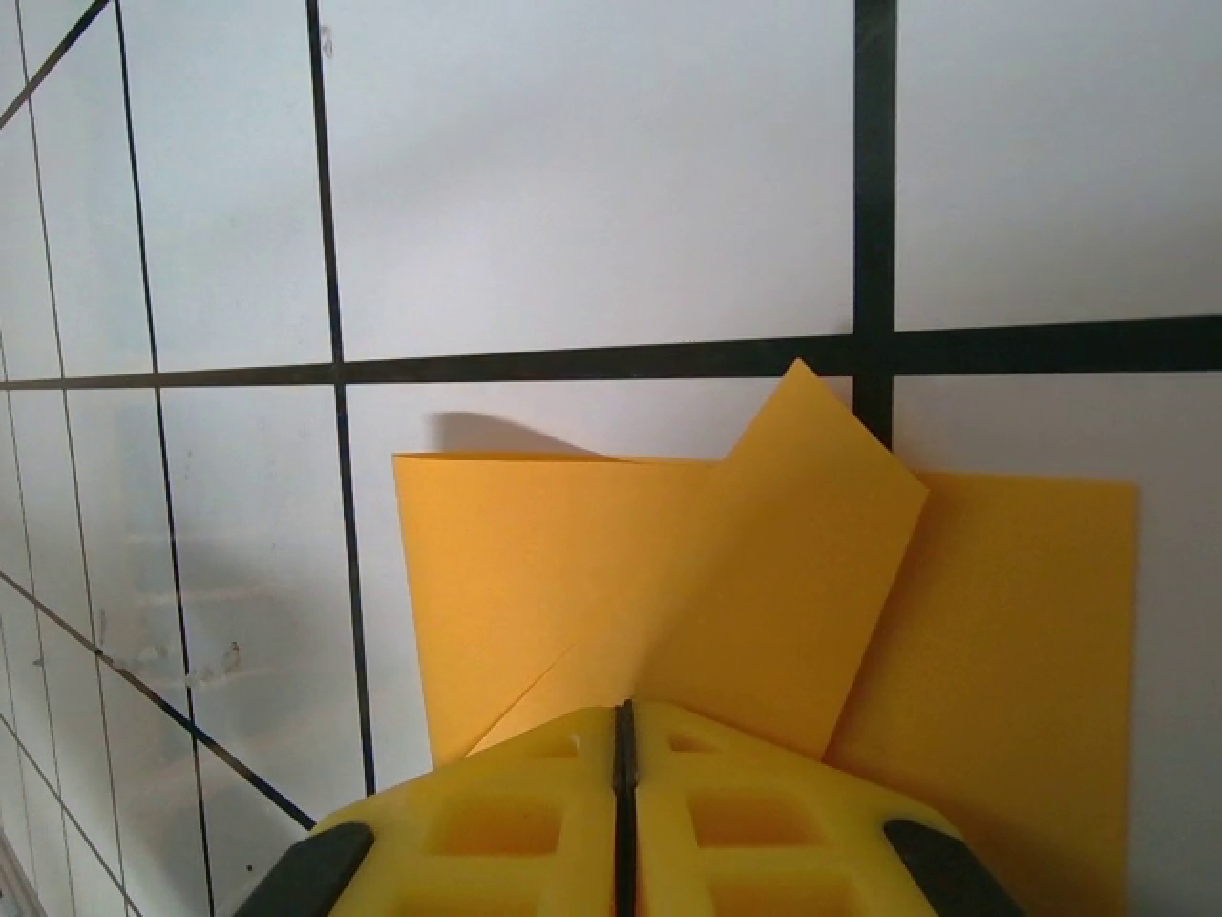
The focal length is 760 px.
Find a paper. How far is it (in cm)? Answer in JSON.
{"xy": [986, 711], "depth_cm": 6.7}
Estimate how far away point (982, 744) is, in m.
0.07
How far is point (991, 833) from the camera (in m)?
0.07
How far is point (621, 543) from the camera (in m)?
0.09
